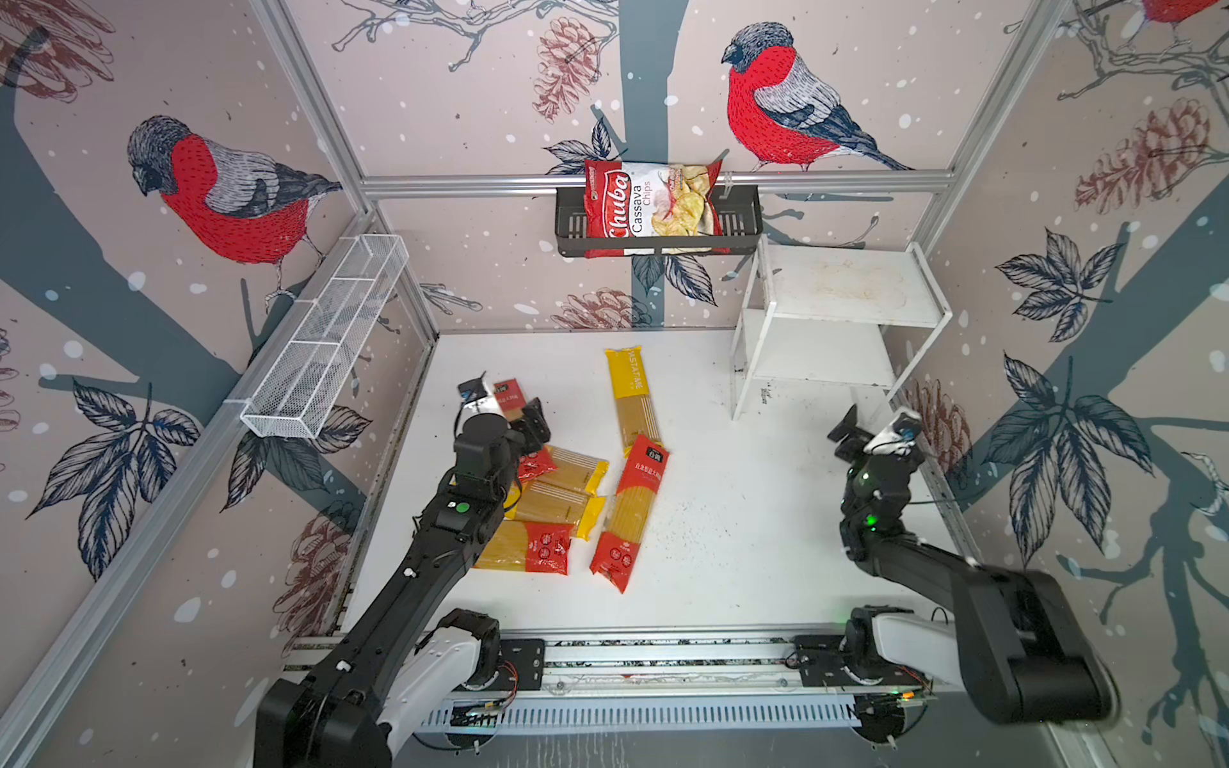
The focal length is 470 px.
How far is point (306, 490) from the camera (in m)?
0.81
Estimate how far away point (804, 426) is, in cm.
106.1
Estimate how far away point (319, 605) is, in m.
0.84
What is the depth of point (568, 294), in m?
1.20
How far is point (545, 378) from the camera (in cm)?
113.7
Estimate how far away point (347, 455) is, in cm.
93.4
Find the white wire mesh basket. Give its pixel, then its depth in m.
(295, 393), 0.717 m
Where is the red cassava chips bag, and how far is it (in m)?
(639, 206), 0.887 m
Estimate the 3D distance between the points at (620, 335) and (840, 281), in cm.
59.0
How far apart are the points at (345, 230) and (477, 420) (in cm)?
58.9
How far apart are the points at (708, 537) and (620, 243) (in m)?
0.59
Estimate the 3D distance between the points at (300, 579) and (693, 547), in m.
0.69
